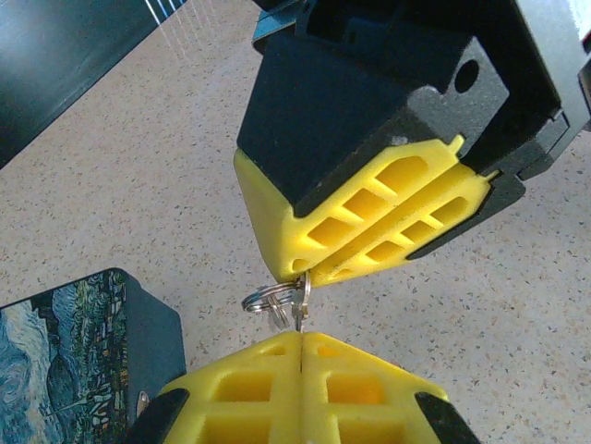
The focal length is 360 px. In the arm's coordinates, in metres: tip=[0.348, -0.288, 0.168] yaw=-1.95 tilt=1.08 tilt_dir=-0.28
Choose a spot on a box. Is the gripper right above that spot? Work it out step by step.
Box: at (84, 362)
Where the gripper would land: (347, 418)
Offset right in the image ≈ -0.132 m
Offset up in the image ≈ 0.020 m
Image right, in the arm's axes = (cos(yaw), sin(yaw)) = (cos(-1.95), sin(-1.95)) = (-0.370, -0.929)
Image up, in the arm's axes = (-sin(yaw), cos(yaw)) = (0.929, -0.370)
Move = offset right × image right + offset up × image up = -0.132 × (-0.370, -0.929) + 0.020 × (0.929, -0.370) = (0.067, 0.115) m
Target = tip + move = (0.348, -0.288) + (0.067, 0.115) = (0.415, -0.173) m
Distance to move = √(0.067² + 0.115²) = 0.133 m
Lined up (within 0.02 m)? 0.133 ≥ 0.02, so no
